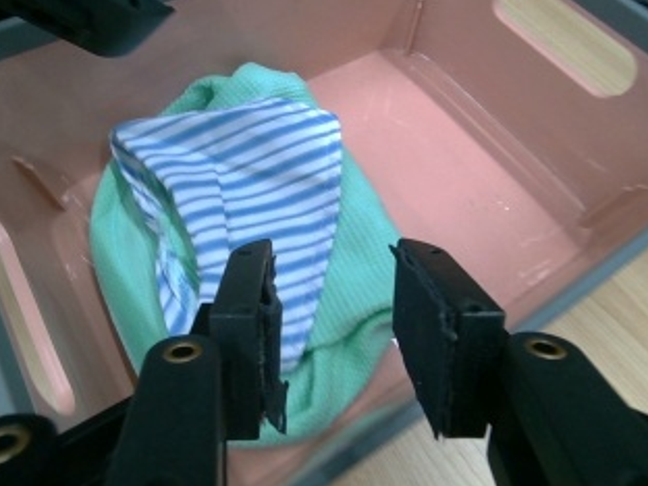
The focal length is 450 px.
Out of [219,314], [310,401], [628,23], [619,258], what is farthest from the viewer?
[628,23]

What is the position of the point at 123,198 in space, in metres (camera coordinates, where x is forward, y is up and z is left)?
(0.218, 0.022, 0.099)

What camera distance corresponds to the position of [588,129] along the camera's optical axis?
0.231 metres

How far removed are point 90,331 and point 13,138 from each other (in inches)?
3.64

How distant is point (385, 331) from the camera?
0.190 metres

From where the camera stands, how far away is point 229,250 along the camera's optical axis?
0.194m

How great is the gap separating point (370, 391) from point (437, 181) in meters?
0.119

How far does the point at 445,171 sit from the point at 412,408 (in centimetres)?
17.6

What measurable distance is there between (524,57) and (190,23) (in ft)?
0.561

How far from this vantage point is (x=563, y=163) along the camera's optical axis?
249 mm

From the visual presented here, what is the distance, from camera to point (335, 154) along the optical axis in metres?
0.206

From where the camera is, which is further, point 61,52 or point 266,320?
point 61,52

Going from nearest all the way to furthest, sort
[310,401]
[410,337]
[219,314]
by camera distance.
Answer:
[219,314], [410,337], [310,401]

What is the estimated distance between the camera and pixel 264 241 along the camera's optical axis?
0.106m

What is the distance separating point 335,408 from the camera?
0.600 feet

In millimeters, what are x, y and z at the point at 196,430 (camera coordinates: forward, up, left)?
(54, -23, 16)

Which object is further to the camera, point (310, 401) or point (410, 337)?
point (310, 401)

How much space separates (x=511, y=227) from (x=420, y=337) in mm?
174

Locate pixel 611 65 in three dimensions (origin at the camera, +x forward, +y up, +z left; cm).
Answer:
(23.0, 8.7, -14.1)

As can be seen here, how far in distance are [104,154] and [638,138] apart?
26.0cm

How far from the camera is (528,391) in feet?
0.212

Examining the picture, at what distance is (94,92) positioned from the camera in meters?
0.206

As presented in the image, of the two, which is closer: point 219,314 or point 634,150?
point 219,314
